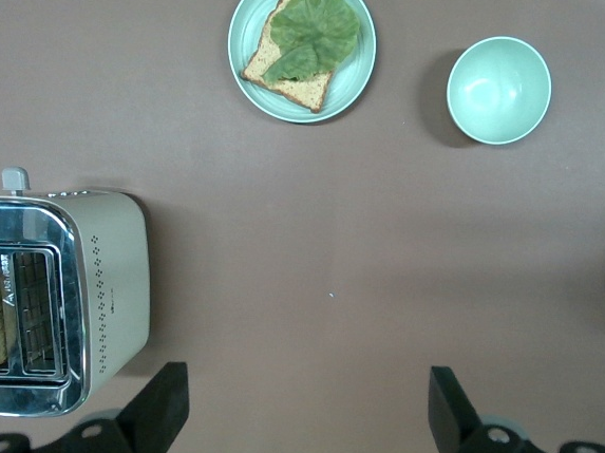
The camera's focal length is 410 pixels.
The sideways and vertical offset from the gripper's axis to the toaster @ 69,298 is 27.8 cm left and 3.2 cm down.
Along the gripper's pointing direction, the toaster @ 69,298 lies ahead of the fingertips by 27.3 cm.
